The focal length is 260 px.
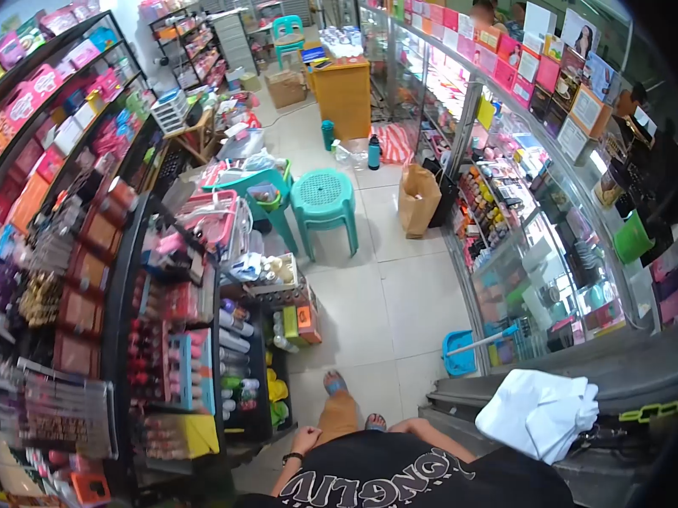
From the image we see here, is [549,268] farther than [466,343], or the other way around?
[466,343]

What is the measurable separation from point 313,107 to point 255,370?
2440mm

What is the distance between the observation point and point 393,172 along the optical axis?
1880 mm

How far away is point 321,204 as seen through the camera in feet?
4.025

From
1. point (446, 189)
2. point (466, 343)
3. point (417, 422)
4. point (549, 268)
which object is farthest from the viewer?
point (446, 189)

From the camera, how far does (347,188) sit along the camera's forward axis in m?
1.267

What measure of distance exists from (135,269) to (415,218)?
4.645ft

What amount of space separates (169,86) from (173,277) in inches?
91.91

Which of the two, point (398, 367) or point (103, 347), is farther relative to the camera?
point (398, 367)

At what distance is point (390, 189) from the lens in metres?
1.783

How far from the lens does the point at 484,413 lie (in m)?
0.414

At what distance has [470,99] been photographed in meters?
0.977

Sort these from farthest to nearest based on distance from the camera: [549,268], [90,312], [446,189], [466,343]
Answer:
1. [446,189]
2. [466,343]
3. [549,268]
4. [90,312]

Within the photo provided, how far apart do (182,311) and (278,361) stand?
86.1 centimetres

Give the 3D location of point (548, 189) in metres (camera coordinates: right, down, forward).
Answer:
(0.769, -0.232, 0.698)

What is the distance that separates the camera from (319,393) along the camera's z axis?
1221 millimetres

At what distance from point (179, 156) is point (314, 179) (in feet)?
4.426

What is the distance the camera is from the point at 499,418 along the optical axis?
1.195ft

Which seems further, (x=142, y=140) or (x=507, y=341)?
(x=142, y=140)

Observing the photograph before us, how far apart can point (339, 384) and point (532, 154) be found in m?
1.479

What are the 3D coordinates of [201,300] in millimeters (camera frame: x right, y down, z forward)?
(-356, 123, 605)

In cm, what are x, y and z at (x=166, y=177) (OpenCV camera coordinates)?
(-142.2, -65.9, 176.5)

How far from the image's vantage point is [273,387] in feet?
3.519
